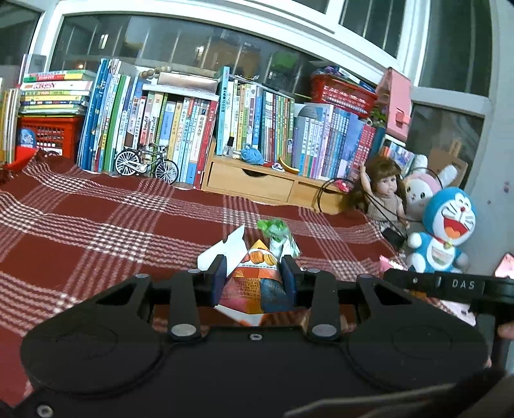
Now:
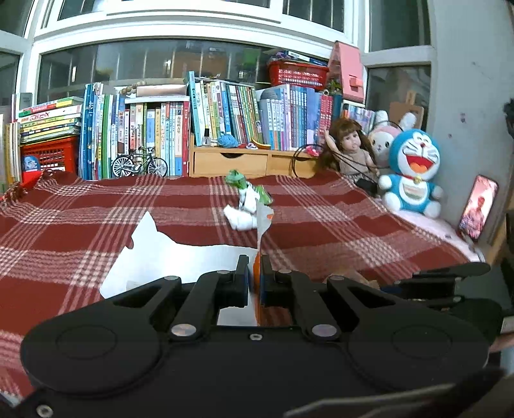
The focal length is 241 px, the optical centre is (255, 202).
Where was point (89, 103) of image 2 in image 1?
[101, 81]
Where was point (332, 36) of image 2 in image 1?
[384, 61]
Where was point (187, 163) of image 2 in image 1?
[202, 173]
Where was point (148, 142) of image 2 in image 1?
[162, 139]
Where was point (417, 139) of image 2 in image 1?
[458, 201]
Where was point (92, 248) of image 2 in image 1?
[70, 288]
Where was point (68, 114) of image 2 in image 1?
[75, 90]
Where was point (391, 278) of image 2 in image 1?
hidden
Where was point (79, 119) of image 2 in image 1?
[87, 98]
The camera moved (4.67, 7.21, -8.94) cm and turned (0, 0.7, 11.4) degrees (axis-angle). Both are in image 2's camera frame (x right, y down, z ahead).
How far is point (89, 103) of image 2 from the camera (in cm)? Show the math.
Same point in image 1: (101, 81)
Lens distortion: too large to triangulate
Estimated depth ≈ 53.0 cm
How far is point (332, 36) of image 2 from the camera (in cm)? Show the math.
Same point in image 1: (384, 61)
Lens distortion: too large to triangulate
Estimated depth ≈ 81.7 cm
